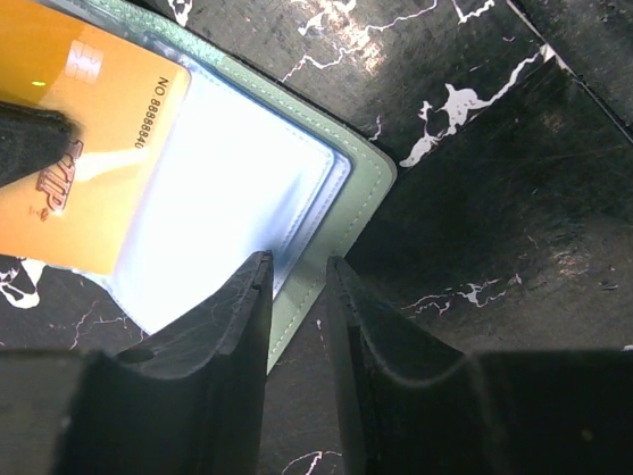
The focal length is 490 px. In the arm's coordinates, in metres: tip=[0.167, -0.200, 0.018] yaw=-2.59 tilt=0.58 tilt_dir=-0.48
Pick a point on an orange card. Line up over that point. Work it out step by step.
Orange card: pixel (50, 63)
Spot straight below the gripper: (298, 263)
Gap right in the image ≈ -0.067 m
Gap up in the image ≈ 0.059 m
Image right, in the arm's axes = (cos(yaw), sin(yaw)) = (cos(-2.59), sin(-2.59)) = (-0.852, -0.524)
Image up, in the arm's axes = (-sin(yaw), cos(yaw)) = (0.524, -0.852)
Move = gap right · image right + gap up · image up = -0.067 · (-0.852, -0.524) + 0.059 · (0.524, -0.852) = (0.088, -0.015) m
New position = tip + move = (0.167, -0.200) + (0.088, -0.015) = (0.255, -0.215) m
Distance to move = √(0.088² + (-0.015)²) = 0.089 m
Lined up before moving (within 0.02 m)? 0.089 ≥ 0.02, so no
